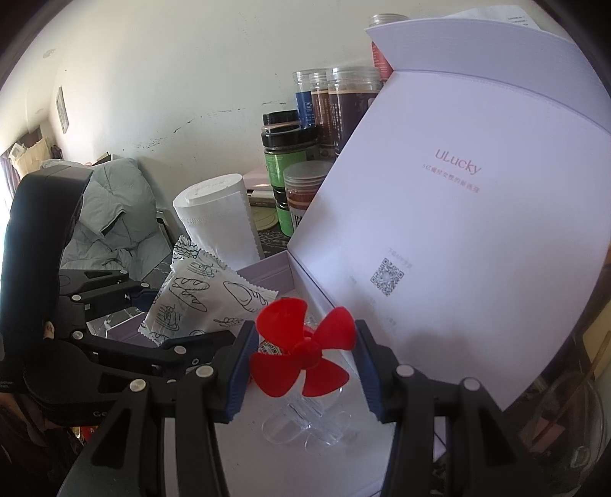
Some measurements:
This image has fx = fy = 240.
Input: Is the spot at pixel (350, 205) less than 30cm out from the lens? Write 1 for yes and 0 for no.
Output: 1
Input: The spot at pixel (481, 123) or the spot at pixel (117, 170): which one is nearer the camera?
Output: The spot at pixel (481, 123)
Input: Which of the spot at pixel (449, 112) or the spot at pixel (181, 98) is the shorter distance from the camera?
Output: The spot at pixel (449, 112)
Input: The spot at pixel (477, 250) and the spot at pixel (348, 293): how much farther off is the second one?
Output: 6.7cm
